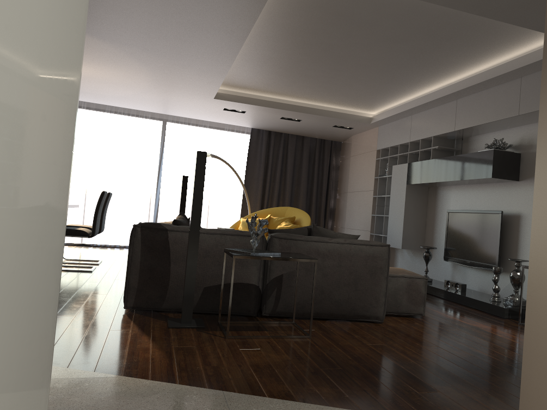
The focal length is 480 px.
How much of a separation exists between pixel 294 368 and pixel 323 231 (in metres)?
1.75

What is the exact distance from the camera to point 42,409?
1.10 metres

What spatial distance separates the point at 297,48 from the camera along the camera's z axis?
5.25 meters

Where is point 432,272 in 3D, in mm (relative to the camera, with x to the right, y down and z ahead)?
(2295, 983, 6736)

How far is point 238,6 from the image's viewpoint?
3901mm

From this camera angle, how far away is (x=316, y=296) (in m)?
3.92

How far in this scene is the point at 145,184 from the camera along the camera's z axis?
9.33 m

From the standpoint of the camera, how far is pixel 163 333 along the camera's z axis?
3.32m

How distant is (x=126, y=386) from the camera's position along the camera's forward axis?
2319 millimetres

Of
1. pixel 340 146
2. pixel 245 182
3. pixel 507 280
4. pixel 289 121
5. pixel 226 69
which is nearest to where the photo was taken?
pixel 507 280

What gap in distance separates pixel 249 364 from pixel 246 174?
23.0 feet

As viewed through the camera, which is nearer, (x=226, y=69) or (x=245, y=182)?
(x=226, y=69)

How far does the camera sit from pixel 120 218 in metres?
9.22

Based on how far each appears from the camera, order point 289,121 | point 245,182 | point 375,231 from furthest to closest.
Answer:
point 245,182 → point 289,121 → point 375,231

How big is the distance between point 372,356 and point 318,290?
3.24 feet

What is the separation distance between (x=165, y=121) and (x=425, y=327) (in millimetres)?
6940

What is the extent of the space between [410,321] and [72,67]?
3.76 metres

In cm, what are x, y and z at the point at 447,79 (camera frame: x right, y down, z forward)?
(214, -155, 570)

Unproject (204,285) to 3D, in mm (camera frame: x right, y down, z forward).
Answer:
(-540, 633, 3869)

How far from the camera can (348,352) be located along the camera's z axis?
309 cm

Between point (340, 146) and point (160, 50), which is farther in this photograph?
point (340, 146)

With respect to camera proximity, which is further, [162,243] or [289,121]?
[289,121]

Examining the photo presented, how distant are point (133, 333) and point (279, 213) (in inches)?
209
